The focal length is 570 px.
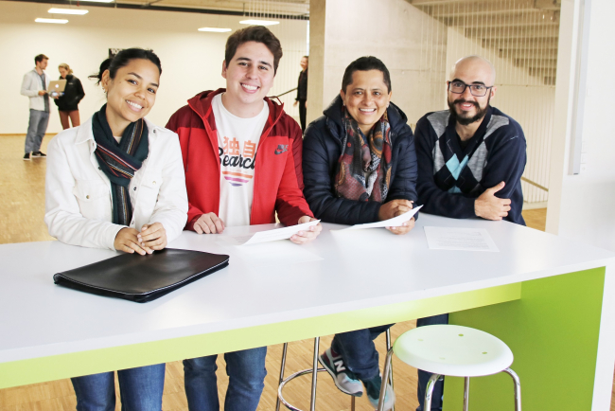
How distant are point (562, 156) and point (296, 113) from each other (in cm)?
663

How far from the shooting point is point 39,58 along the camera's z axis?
10000mm

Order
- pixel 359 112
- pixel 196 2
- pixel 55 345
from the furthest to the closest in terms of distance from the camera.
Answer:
pixel 196 2 → pixel 359 112 → pixel 55 345

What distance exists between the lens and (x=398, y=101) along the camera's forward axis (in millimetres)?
6836

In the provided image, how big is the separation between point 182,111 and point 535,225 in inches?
195

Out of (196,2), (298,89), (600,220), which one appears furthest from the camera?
(196,2)

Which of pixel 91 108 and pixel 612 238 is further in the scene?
pixel 91 108

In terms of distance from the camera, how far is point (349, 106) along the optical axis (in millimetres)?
2248

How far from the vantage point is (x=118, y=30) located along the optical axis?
1400 cm

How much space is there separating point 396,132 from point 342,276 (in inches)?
37.1

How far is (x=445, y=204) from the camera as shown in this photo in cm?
233

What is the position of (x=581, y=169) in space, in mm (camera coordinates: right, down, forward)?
(1968, -255, 4125)

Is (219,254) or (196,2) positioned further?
(196,2)

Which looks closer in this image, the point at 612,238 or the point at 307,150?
the point at 307,150

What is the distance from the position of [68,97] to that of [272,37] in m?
9.77

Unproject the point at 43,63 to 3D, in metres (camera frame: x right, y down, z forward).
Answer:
(-4.69, -2.51, 10.18)

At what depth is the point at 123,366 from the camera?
1207 mm

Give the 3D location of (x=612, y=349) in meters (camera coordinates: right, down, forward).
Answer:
(0.94, 0.44, 1.77)

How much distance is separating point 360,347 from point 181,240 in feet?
2.58

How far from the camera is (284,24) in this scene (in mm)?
7801

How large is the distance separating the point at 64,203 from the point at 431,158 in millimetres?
1499

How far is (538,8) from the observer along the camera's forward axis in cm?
611

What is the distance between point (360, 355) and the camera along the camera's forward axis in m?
2.15
